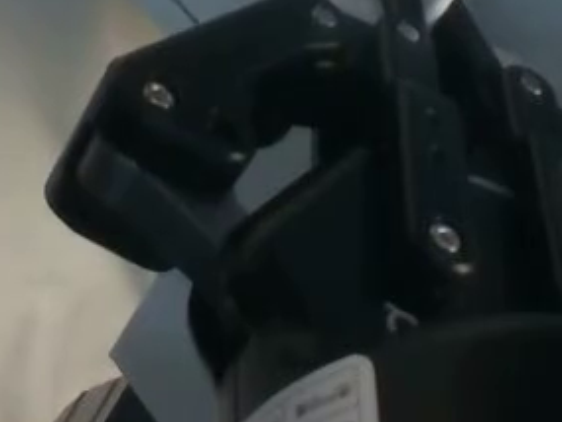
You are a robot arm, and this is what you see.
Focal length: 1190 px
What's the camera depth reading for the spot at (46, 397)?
Around 979 mm
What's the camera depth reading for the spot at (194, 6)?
Around 529 mm
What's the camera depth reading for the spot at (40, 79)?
Around 676 mm
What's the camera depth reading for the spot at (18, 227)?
Around 783 mm
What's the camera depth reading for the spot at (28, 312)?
Around 877 mm
